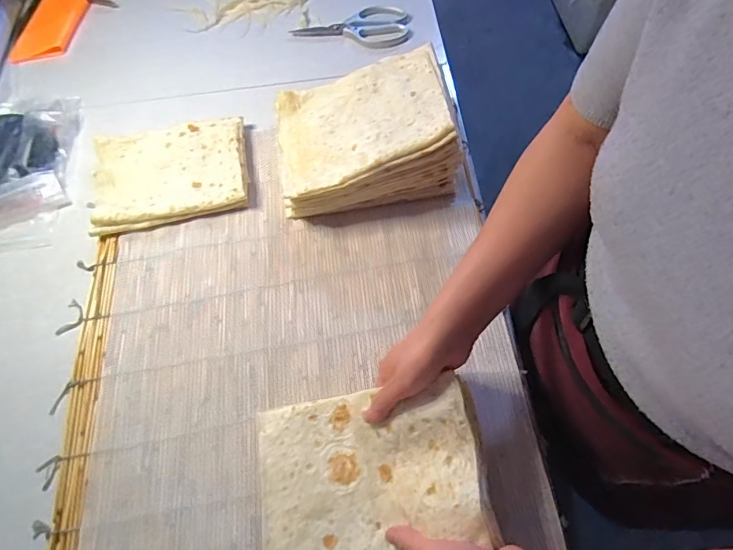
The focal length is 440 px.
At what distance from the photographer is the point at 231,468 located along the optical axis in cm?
49.2

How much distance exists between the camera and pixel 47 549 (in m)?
0.478

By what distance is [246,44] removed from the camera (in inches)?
32.21

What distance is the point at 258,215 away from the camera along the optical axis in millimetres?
636

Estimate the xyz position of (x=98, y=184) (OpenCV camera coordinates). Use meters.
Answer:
(-0.401, -0.136, 0.684)

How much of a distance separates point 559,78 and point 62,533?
2162 millimetres

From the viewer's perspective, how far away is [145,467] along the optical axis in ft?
1.632

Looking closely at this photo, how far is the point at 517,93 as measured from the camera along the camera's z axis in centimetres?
195.7

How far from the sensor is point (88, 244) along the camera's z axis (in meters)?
0.637

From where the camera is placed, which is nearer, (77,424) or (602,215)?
(602,215)

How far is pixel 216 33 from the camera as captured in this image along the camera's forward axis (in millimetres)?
827

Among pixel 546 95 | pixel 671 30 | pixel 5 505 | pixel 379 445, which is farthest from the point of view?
pixel 546 95

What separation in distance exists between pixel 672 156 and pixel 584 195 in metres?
0.154

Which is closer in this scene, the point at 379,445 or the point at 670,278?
the point at 670,278

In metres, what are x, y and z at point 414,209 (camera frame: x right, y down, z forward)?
(0.068, -0.092, 0.616)

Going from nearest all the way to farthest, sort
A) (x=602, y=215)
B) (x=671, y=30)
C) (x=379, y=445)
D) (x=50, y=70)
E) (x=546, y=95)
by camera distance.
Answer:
(x=671, y=30)
(x=602, y=215)
(x=379, y=445)
(x=50, y=70)
(x=546, y=95)

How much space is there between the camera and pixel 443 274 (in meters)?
0.574

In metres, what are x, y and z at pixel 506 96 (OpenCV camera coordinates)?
(0.635, -0.810, 1.968)

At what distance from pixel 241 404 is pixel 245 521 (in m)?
0.120

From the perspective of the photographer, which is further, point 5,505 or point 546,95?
point 546,95

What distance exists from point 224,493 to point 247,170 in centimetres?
42.4

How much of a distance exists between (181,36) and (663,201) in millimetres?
858

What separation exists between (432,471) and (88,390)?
1.370 feet
